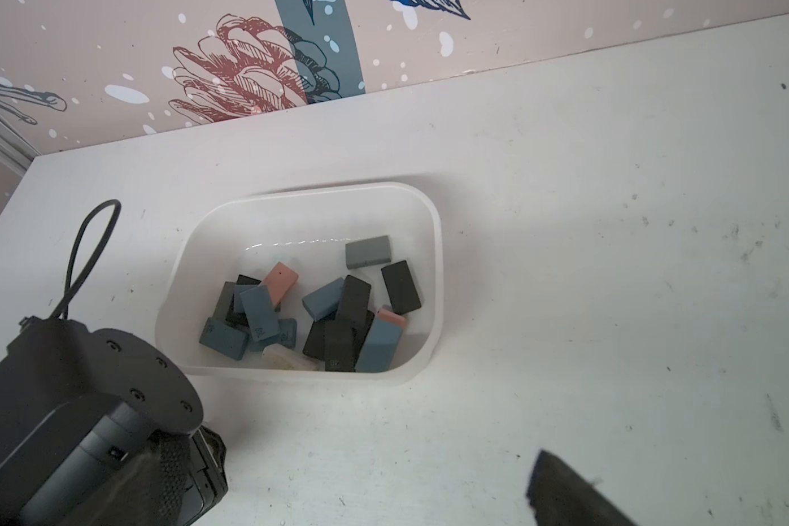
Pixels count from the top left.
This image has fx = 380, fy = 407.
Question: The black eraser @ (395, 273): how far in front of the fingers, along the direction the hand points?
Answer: 25.2 centimetres

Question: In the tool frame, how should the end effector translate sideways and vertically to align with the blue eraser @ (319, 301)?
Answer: Left by 2.2 centimetres; down by 10.4 centimetres

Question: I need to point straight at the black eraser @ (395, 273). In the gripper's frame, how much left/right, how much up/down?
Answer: Right by 4.8 centimetres; down by 8.4 centimetres

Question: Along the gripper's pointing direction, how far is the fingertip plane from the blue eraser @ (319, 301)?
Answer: 23.6 centimetres

